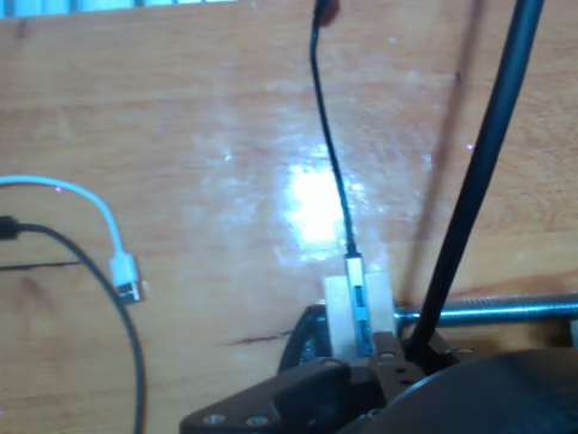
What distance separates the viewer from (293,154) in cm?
35.2

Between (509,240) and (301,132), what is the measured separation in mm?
148

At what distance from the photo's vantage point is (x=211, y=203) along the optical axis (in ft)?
1.159

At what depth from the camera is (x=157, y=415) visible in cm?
34.3

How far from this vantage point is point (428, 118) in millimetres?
346

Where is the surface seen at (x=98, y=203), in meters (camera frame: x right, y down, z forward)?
(-0.122, -0.009, 0.357)

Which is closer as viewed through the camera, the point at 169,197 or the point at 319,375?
the point at 319,375

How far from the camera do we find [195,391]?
343 millimetres

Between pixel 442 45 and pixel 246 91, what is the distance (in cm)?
13.0

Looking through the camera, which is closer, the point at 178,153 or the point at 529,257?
the point at 529,257

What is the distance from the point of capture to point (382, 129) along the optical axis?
0.348m

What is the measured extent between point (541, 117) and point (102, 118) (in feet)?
0.928

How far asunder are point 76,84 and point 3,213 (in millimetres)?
96

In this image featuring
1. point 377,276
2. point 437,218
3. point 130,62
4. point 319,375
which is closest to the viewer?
point 319,375

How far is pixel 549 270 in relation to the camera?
0.332m

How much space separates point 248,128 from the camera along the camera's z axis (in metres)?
0.356

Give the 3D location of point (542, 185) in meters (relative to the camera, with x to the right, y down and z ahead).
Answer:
(0.159, -0.020, 0.336)

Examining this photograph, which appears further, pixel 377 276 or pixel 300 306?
pixel 300 306

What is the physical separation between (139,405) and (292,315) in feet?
0.357

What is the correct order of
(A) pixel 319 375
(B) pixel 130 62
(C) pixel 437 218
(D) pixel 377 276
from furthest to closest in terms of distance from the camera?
(B) pixel 130 62, (C) pixel 437 218, (D) pixel 377 276, (A) pixel 319 375

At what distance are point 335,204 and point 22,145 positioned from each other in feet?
0.686

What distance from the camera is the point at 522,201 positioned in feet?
1.104

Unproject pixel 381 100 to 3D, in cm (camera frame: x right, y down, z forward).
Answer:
(5.9, -7.5, 34.9)
